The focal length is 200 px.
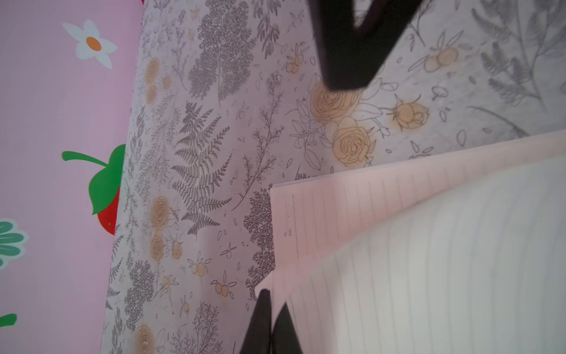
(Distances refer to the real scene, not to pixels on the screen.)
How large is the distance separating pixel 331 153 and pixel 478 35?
0.339 feet

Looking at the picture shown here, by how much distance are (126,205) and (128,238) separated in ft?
0.153

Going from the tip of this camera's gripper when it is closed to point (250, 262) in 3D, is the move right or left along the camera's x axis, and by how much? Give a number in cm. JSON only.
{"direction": "left", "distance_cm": 2.3}

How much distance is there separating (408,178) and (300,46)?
137 mm

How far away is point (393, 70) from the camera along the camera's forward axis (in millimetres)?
136

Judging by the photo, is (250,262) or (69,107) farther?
(69,107)

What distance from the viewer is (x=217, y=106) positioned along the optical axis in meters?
0.219

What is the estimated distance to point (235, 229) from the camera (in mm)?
187

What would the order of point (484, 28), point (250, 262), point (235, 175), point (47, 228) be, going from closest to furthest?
point (484, 28), point (250, 262), point (235, 175), point (47, 228)

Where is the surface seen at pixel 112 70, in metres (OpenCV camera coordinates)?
(-0.260, -0.167, 0.313)

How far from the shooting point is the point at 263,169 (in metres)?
0.179

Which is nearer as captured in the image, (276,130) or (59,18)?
(276,130)

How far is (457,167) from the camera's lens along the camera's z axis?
0.115m

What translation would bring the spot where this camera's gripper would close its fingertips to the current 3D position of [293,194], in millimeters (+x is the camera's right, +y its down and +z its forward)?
(14, -42, 67)

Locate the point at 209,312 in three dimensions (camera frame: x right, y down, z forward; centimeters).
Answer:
(-6.4, 11.6, 19.0)

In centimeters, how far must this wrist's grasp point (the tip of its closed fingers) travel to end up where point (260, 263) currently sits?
7.7

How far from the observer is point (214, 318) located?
18.7 centimetres

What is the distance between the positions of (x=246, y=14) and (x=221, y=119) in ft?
0.357

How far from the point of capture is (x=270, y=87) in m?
0.186

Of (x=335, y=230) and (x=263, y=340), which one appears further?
(x=335, y=230)

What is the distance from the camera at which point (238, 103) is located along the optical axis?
0.204 meters

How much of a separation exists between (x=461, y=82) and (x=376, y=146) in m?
0.056

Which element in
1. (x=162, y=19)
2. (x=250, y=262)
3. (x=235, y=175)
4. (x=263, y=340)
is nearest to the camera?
(x=263, y=340)

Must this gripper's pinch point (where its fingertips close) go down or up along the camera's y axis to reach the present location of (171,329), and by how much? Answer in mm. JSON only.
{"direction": "down", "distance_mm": 97}

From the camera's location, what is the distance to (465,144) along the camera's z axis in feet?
0.370

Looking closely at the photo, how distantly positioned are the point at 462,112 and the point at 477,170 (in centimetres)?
3.2

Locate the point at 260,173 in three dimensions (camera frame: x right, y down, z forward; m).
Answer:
(-0.014, -0.008, 0.180)
